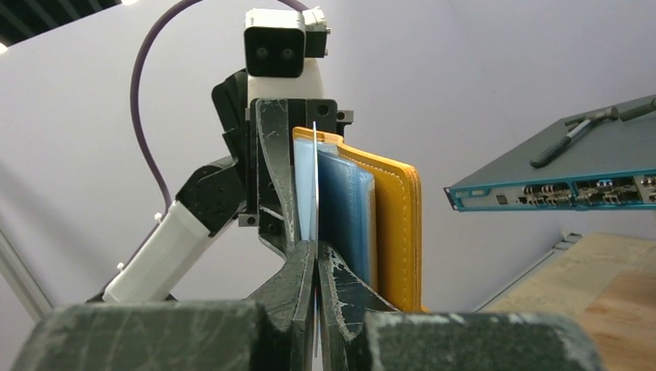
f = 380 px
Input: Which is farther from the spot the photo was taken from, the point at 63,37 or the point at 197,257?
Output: The point at 63,37.
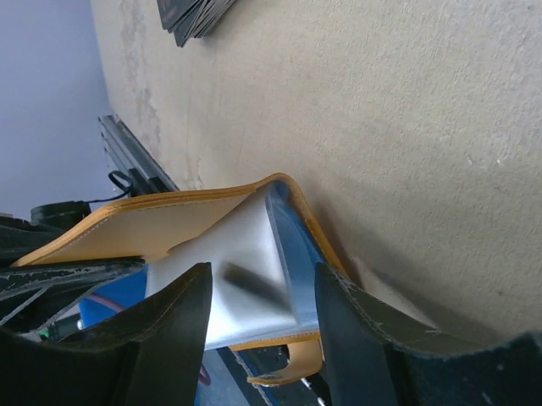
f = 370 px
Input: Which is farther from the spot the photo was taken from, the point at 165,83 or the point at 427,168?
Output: The point at 165,83.
